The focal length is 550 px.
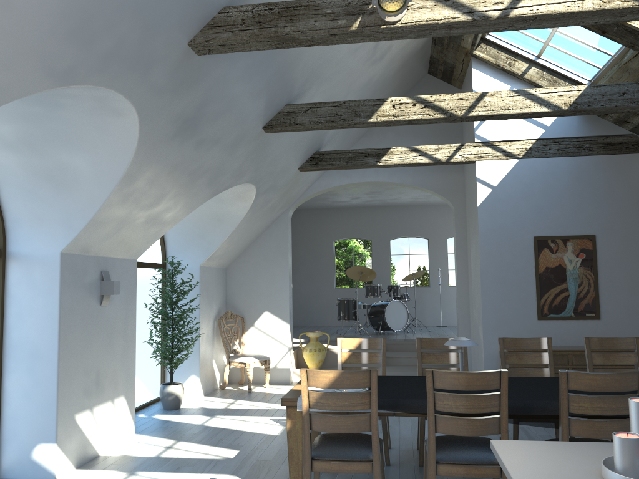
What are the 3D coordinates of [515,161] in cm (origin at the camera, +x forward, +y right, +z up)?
(710, 252, 100)

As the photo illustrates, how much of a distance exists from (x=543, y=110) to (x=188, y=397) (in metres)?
5.68

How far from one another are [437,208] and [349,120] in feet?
27.9

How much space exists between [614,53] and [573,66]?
27.5 inches

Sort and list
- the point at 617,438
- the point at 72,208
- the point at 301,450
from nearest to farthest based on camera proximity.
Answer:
the point at 617,438 < the point at 301,450 < the point at 72,208

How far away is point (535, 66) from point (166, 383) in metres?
6.19

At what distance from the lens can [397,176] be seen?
858 centimetres

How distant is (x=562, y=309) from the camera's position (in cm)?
687

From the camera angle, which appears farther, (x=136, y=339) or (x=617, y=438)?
(x=136, y=339)

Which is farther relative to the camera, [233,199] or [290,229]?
[290,229]

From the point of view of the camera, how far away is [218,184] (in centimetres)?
590

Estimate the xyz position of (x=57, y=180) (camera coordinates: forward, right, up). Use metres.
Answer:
(4.41, -2.09, 0.47)

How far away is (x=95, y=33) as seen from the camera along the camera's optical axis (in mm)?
2975

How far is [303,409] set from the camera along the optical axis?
3.35 m

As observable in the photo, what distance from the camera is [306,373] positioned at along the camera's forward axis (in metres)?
3.34

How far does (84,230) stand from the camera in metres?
4.54

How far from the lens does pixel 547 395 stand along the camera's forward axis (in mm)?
3740

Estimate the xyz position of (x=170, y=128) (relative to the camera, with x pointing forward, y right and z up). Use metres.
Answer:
(4.30, -1.16, 0.86)

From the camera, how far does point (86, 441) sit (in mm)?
4828

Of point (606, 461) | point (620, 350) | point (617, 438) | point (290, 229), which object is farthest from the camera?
point (290, 229)

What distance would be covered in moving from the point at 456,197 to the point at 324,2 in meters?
5.40

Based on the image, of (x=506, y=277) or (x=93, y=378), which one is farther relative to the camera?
(x=506, y=277)

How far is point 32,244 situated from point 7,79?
7.04 ft
